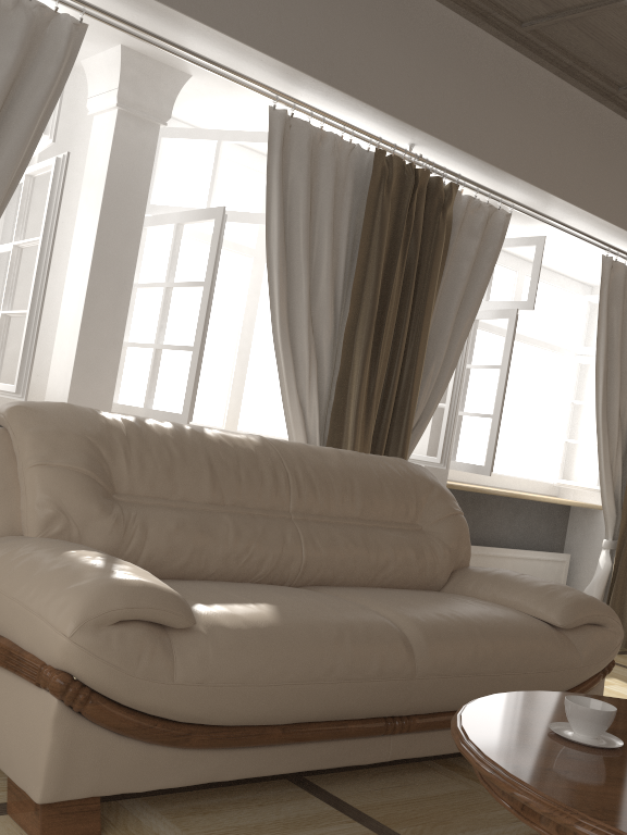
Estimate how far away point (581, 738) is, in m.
2.004
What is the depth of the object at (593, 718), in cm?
201.4
